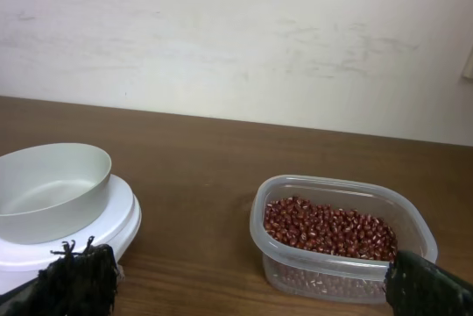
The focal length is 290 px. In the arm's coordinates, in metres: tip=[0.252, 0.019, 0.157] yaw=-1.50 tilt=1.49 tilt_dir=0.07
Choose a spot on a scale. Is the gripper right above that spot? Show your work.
Scale: at (11, 262)
Spot straight below the gripper: below the picture
Error right in the picture ≈ -0.201 m
Error up in the picture ≈ 0.097 m
Picture right, in the arm's axes = (cos(yaw), sin(yaw)) = (cos(-1.50), sin(-1.50)) = (0.071, -0.997)
Picture up, in the arm's axes = (-sin(yaw), cos(yaw)) = (0.997, 0.071)
Move = error right × picture right + error up × picture up = -0.201 × (0.071, -0.997) + 0.097 × (0.997, 0.071) = (0.082, 0.207) m
Target = tip + move = (0.252, 0.019) + (0.082, 0.207) = (0.334, 0.226) m
Distance to move = √(0.082² + 0.207²) = 0.223 m
Lined up (within 0.02 m)? 0.223 ≥ 0.02, so no
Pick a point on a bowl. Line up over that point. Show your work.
Bowl: at (43, 192)
Spot straight below the gripper: below the picture
Error right in the picture ≈ -0.228 m
Error up in the picture ≈ 0.182 m
Picture right, in the arm's axes = (cos(yaw), sin(yaw)) = (cos(-1.50), sin(-1.50)) = (0.071, -0.997)
Picture up, in the arm's axes = (-sin(yaw), cos(yaw)) = (0.997, 0.071)
Move = error right × picture right + error up × picture up = -0.228 × (0.071, -0.997) + 0.182 × (0.997, 0.071) = (0.165, 0.240) m
Target = tip + move = (0.252, 0.019) + (0.165, 0.240) = (0.417, 0.259) m
Distance to move = √(0.165² + 0.240²) = 0.291 m
Lined up to begin with (within 0.02 m)? 0.291 ≥ 0.02, so no
